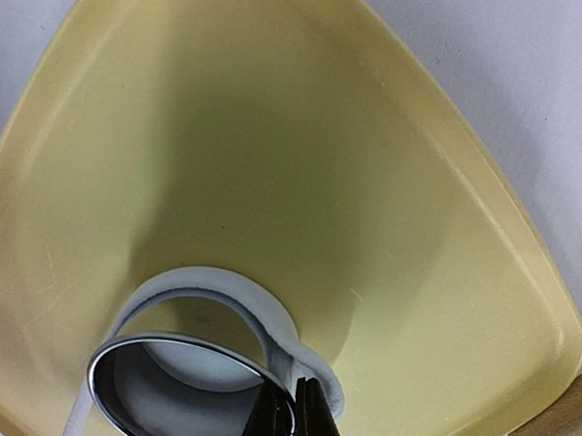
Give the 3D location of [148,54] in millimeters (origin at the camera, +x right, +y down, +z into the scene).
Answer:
(-37, -43, 82)

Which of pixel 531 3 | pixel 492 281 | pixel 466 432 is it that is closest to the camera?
pixel 531 3

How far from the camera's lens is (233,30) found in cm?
7.9

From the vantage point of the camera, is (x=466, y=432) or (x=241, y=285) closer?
(x=241, y=285)

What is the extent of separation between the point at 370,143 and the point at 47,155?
0.321 feet

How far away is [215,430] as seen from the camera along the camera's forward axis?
0.344 ft

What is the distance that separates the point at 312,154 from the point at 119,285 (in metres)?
0.08

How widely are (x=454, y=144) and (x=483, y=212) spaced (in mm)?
24

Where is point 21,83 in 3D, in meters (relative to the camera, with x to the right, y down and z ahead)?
(-0.087, -0.043, 0.087)

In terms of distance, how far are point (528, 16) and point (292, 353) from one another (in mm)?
115

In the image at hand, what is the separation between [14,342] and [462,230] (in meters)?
0.20

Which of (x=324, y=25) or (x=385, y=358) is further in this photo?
(x=385, y=358)

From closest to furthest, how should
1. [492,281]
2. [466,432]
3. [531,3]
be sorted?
[531,3] < [492,281] < [466,432]

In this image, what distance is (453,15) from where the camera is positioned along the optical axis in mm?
76

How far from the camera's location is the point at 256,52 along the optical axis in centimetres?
8.1

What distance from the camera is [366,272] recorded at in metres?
0.10

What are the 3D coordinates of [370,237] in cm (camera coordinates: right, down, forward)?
(2.2, 0.6, 9.9)

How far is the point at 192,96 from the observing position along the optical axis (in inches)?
3.40

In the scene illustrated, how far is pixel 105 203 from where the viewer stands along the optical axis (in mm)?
99

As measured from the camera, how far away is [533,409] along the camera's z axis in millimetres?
115

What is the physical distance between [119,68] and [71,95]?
19 millimetres

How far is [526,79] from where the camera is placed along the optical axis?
0.08 m

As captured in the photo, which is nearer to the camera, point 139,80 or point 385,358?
point 139,80
